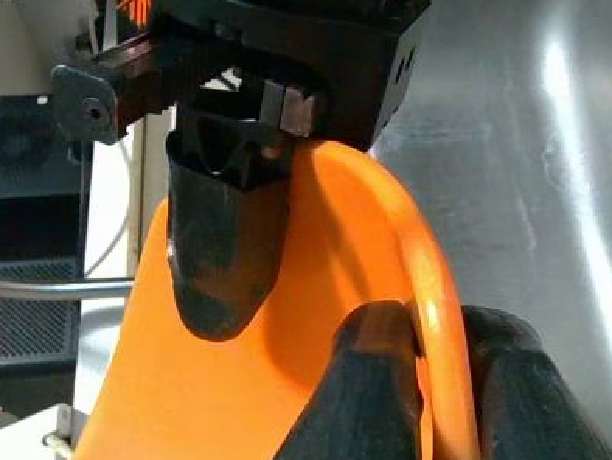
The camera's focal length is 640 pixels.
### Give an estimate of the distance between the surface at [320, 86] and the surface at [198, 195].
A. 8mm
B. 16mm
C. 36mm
C

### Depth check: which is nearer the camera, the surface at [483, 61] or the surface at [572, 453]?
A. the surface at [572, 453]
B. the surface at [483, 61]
A

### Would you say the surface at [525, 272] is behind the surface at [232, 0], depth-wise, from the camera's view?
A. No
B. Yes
B

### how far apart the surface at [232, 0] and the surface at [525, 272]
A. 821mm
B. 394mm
B

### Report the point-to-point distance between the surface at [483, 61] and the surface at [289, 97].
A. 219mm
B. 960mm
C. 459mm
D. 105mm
C

